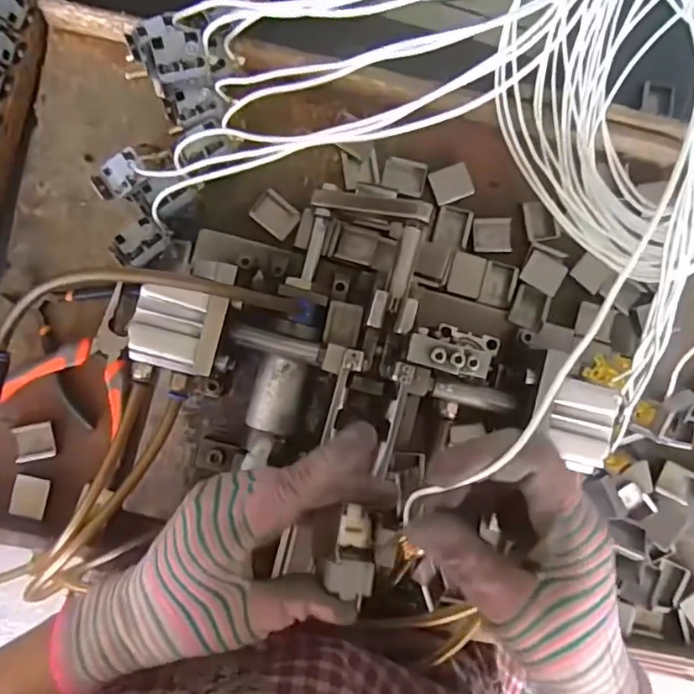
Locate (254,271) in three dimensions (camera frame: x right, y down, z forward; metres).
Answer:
(-0.069, -0.057, 0.443)

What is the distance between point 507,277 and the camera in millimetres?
469

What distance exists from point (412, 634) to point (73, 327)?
0.33m

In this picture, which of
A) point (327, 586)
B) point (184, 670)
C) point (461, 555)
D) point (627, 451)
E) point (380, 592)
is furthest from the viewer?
point (627, 451)

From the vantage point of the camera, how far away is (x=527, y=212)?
462 mm

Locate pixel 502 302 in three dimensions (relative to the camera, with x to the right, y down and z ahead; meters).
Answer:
(0.124, -0.035, 0.469)

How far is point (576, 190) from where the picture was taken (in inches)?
16.95

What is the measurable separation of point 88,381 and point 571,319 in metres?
0.38

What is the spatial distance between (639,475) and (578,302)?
0.14 metres

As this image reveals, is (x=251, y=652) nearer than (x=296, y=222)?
Yes

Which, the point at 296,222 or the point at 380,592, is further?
the point at 296,222

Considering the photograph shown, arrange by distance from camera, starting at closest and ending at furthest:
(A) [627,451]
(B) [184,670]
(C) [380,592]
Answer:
(B) [184,670] < (C) [380,592] < (A) [627,451]

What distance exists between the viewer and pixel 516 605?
0.831ft

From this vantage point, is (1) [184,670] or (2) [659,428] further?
(2) [659,428]

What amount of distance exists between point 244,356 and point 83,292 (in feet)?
0.44

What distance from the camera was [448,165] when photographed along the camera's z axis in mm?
470

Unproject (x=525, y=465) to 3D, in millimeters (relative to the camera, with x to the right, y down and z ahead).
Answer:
(76, 50, 249)

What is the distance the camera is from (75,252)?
453 millimetres

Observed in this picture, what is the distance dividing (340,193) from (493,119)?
140 millimetres

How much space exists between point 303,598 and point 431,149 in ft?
1.12

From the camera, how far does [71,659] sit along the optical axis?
0.29 metres

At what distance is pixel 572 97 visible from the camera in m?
0.44

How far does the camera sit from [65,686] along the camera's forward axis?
11.29 inches
